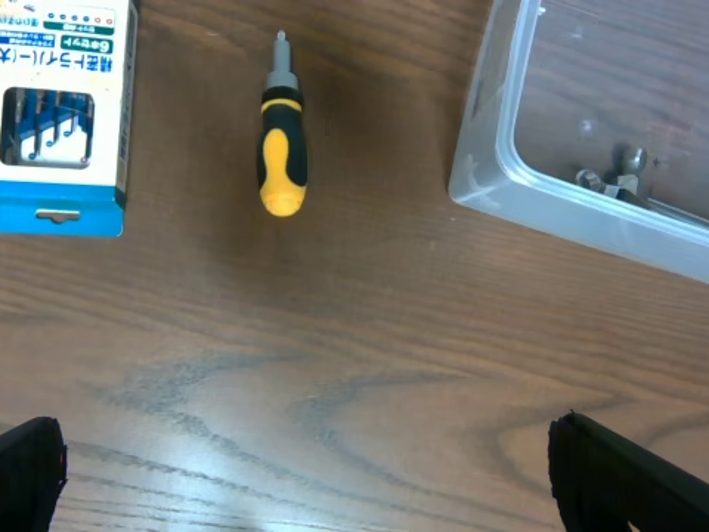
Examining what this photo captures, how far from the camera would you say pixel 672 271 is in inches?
13.49

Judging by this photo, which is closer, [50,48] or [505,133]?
[505,133]

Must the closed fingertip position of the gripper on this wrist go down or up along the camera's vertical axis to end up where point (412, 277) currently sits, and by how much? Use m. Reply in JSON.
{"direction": "up", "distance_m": 0.027}

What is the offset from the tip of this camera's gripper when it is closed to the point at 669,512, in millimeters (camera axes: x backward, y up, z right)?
(27, 0, 51)

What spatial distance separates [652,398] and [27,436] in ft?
1.20

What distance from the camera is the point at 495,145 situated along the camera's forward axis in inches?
8.69

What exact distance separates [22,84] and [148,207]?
9.3cm

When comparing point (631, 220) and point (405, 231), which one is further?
point (405, 231)

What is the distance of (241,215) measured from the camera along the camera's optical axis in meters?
0.29

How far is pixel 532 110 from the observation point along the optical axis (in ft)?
1.10

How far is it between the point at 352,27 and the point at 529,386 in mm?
261

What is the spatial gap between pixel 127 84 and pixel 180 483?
236 mm

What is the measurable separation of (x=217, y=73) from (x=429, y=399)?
0.24m

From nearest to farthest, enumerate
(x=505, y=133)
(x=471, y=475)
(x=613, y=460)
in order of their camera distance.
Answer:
(x=613, y=460)
(x=505, y=133)
(x=471, y=475)

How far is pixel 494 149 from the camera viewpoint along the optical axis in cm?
22.4

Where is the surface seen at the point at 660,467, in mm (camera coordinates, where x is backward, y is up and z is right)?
(-74, -30, 46)

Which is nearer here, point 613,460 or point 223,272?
point 613,460

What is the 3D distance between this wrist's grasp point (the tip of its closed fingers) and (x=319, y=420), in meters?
0.20

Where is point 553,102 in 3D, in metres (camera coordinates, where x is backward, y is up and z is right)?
(-0.338, 0.112, 0.135)

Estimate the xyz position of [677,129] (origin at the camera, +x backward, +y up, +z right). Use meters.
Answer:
(-0.354, 0.097, 0.227)

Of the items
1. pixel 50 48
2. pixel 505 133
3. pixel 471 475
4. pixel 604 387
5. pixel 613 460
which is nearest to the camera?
pixel 613 460

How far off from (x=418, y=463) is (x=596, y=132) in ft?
0.83

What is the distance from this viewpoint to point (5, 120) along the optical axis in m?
0.25

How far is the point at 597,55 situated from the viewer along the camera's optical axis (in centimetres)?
34.8

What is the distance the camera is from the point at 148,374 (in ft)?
0.90

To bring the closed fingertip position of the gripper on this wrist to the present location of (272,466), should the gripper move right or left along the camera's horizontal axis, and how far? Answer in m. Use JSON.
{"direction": "left", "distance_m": 0.041}

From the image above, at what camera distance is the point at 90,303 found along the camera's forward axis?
0.886 feet
